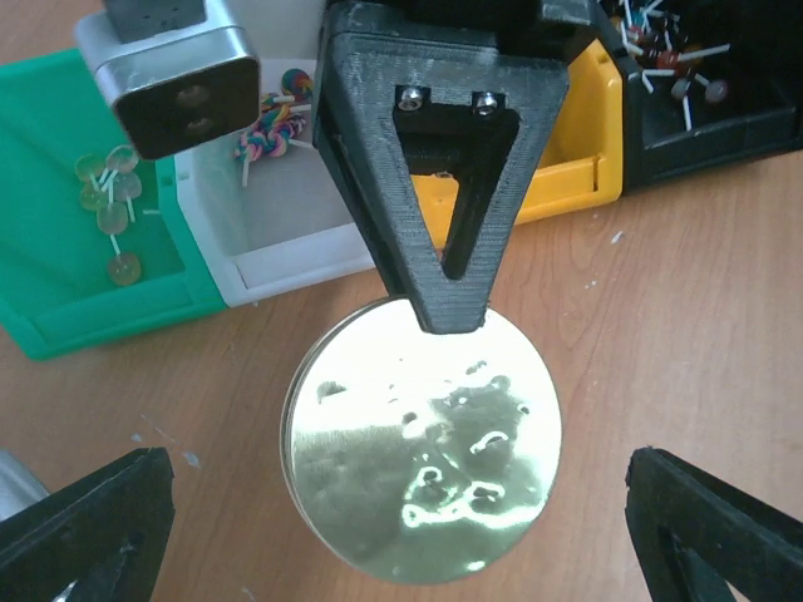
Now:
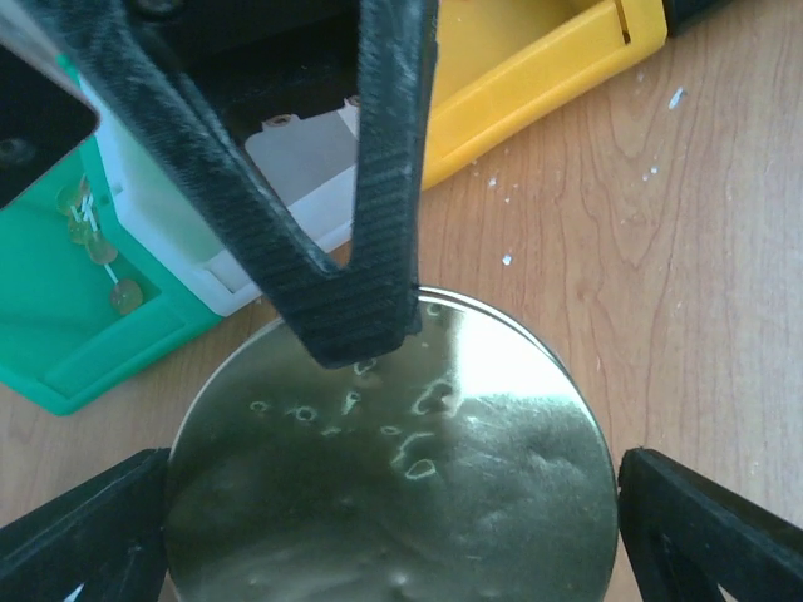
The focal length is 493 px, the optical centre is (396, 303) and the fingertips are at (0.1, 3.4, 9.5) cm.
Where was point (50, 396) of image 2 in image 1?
[33, 337]
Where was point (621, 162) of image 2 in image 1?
[572, 271]
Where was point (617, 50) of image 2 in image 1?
[587, 193]
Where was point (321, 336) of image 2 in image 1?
[441, 312]
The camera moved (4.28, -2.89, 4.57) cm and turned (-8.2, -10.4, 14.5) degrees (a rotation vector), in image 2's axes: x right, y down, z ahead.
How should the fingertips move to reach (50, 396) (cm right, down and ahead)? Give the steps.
Match in image 1: (33, 337)
Lens distortion: small
Without the rotation = (33, 337) rotated by (8.2, 10.4, -14.5) degrees = (167, 336)
Shift in x = 167 - 50 = 117 px
Pixels from centre = 167 - 396 = -229 px
Depth = (focal length * move right - pixels from centre * move ahead) / shift = (493 * 4.28 - (-229) * 4.57) / 117 = (2110.04 - (-1046.53)) / 117 = 3156.57 / 117 = 27.0 cm
Right of the camera ≈ -19.2 cm
Down from the camera ≈ 5.2 cm
From the fingertips = (right, down, depth) - fingertips = (-19.2, 5.2, 27.0) - (0.1, 3.4, 9.5) = (-19.3, 1.8, 17.5) cm
If I closed now, would that point be between the fingertips? no
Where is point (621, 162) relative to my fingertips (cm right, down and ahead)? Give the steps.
Match in image 1: (572, 271)
Lens distortion: small
Without the rotation = (572, 271) rotated by (8.2, 10.4, -14.5) degrees = (662, 133)
Shift in x = 662 - 621 = 41 px
Pixels from centre = 662 - 396 = 266 px
Depth = (focal length * move right - pixels from centre * move ahead) / shift = (493 * 4.28 - 266 * 4.57) / 41 = (2110.04 - 1215.62) / 41 = 894.42 / 41 = 21.8 cm
Right of the camera = (x - centre x) * depth / focal length = (621 - 396) * 21.8 / 493 = 9.9 cm
Down from the camera = (y - centre y) * depth / focal length = (162 - 303) * 21.8 / 493 = -6.2 cm
From the fingertips = (right, down, depth) - fingertips = (9.9, -6.2, 21.8) - (0.1, 3.4, 9.5) = (9.8, -9.6, 12.3) cm
If I closed now, would that point be between the fingertips? no
